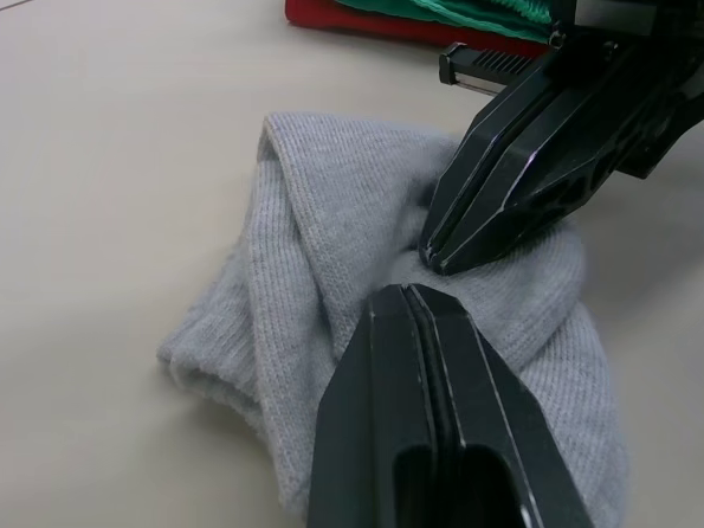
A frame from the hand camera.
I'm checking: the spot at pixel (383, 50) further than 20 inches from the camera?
No
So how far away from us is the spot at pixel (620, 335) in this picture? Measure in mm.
115 millimeters
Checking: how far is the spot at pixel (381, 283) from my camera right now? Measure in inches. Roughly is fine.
4 inches
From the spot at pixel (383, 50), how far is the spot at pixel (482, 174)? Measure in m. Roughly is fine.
0.15 meters
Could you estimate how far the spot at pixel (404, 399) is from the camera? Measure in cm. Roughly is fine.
6 centimeters
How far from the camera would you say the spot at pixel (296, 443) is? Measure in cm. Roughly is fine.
7 centimeters
